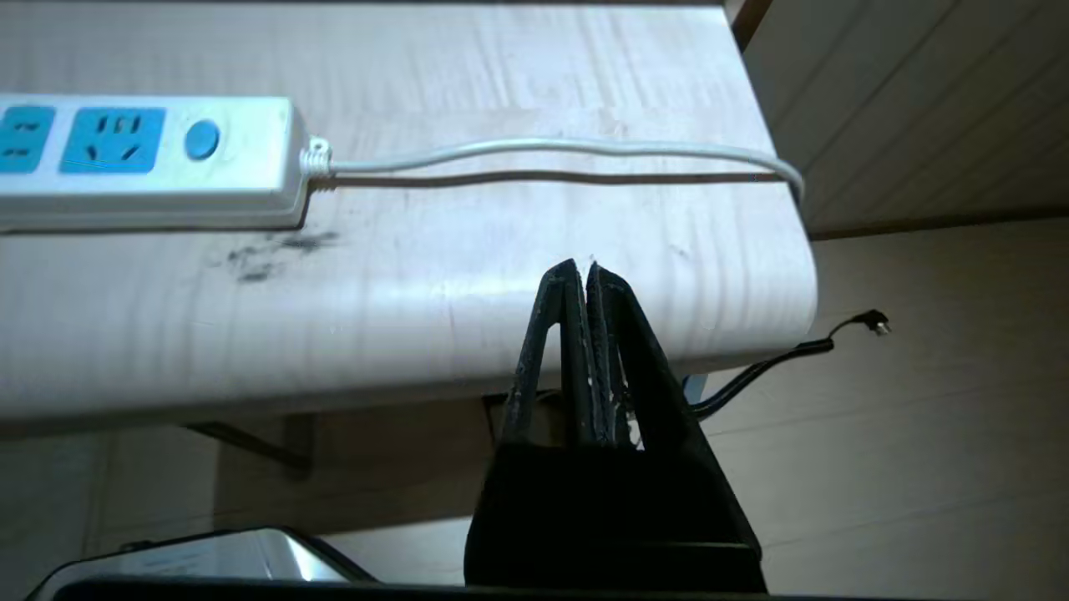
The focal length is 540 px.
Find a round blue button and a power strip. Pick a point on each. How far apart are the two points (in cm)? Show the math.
Round blue button: pixel (202, 136), depth ≈ 21.8 cm
Power strip: pixel (117, 161), depth ≈ 21.1 cm
Offset across the image ≈ 3.2 cm
Depth offset = 21.8 - 21.1 = 0.7 cm
Distance = √(offset across the image² + depth offset²) = √(3.2² + 0.7²) = 3.3 cm
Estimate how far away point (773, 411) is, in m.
1.041
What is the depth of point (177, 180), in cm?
21.2
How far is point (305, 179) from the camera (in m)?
0.240
